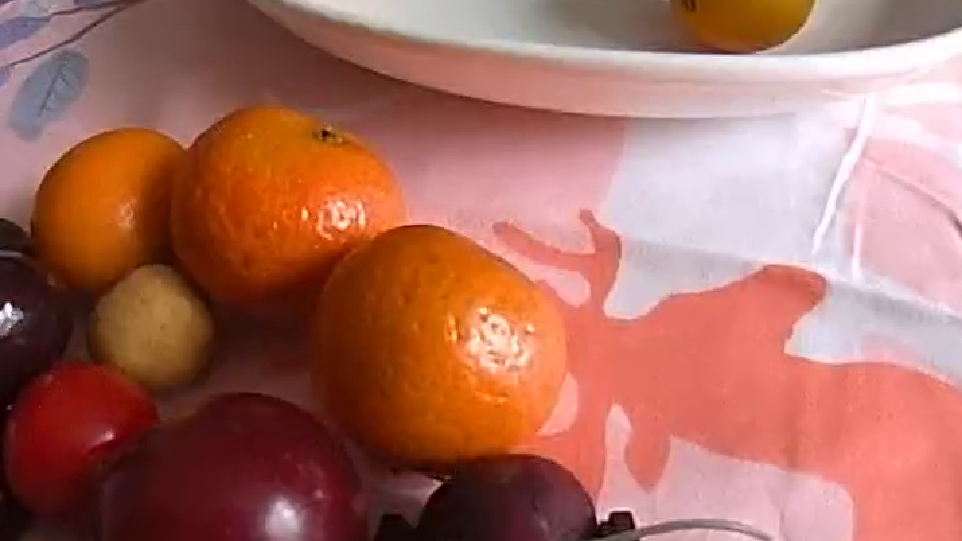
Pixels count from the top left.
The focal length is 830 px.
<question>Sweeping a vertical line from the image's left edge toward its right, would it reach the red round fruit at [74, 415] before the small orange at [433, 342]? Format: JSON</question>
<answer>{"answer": "yes"}</answer>
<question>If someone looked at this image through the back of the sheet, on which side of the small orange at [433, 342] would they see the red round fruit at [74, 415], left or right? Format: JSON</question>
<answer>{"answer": "right"}</answer>
